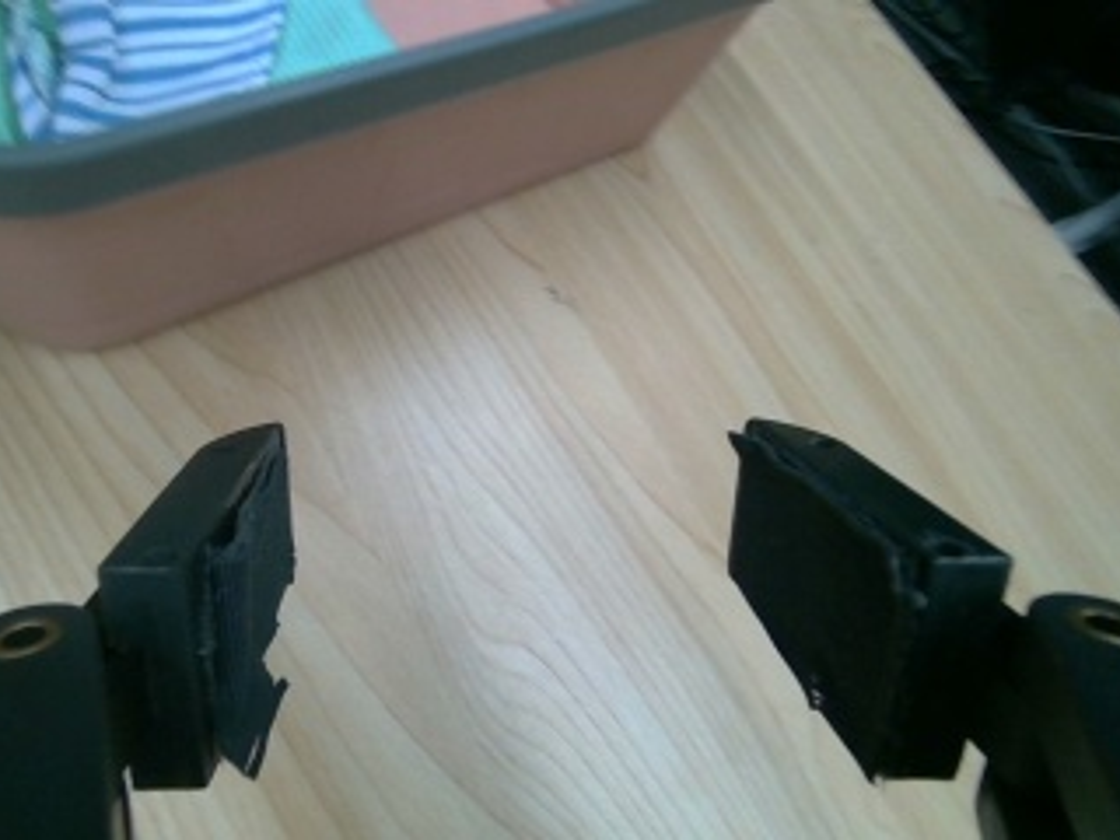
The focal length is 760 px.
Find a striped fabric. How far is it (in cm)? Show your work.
Position in the image: (120, 61)
Opposite edges: (12, 70), (271, 70)
Size in pixels = 271 - 12 = 259 px
Actual size ≈ 7.1 cm
Distance = focal length × actual size / size in pixels = 760 × 7.1 / 259 = 20.8 cm
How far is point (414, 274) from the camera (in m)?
0.24
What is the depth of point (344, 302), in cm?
23.5
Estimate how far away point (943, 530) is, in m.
0.07
